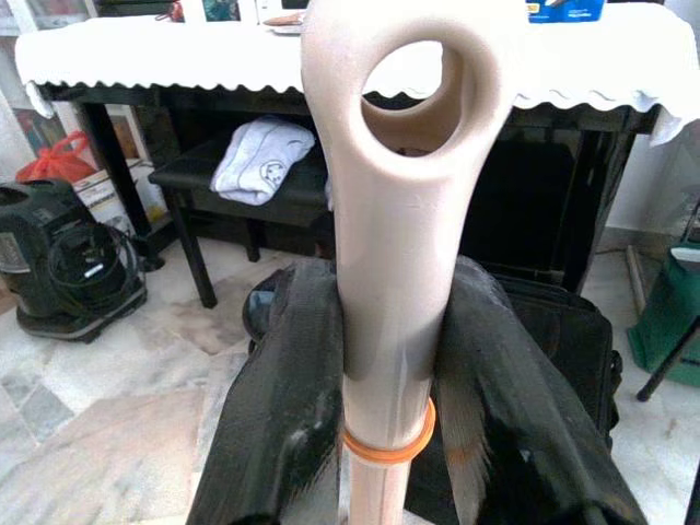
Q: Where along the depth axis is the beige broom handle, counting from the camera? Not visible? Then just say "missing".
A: Approximately 63 millimetres.
